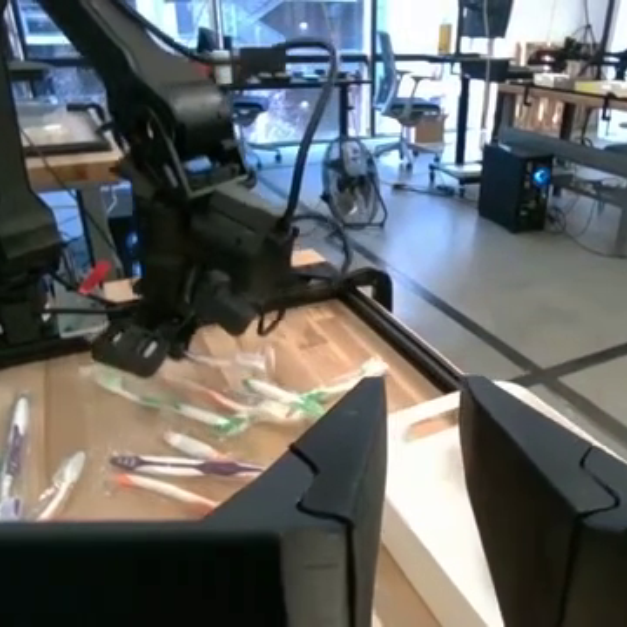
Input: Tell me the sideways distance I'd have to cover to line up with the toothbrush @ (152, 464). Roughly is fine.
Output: 8in left.
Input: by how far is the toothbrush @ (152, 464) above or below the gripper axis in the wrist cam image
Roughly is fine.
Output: 9in down.
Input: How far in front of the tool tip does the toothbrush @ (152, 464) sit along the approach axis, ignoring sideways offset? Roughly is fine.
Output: 11in.
